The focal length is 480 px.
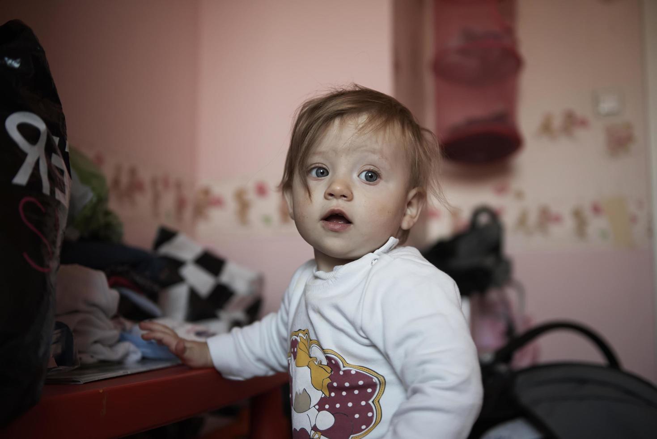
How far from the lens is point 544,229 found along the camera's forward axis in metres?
2.03

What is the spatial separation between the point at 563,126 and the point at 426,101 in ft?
1.97

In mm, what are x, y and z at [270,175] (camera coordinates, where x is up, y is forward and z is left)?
(146, 1592, 193)

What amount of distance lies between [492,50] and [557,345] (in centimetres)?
121

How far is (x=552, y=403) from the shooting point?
37.5 inches

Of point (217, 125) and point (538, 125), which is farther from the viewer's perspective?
point (538, 125)

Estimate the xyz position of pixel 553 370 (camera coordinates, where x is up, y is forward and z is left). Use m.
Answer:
(-0.32, 1.03, -0.48)

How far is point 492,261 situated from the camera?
162cm

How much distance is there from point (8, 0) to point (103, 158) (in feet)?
1.41

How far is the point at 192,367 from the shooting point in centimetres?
75

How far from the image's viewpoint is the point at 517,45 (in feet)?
6.60

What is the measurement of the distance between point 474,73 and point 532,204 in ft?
2.02

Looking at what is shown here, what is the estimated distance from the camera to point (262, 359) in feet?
2.56

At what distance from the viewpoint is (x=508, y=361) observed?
118cm

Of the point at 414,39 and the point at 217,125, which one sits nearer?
the point at 217,125

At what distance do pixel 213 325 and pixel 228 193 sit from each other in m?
0.63

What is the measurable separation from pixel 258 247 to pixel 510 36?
1274 mm

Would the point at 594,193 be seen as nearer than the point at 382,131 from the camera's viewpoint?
No

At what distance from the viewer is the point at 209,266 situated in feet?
4.26

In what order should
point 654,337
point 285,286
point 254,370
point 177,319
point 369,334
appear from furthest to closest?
point 654,337 → point 285,286 → point 177,319 → point 254,370 → point 369,334

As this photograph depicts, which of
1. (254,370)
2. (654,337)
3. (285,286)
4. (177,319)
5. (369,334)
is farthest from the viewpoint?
(654,337)

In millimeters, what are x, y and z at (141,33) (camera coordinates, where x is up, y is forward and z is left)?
(534, 1372, 540)

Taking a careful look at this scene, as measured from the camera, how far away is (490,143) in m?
1.88
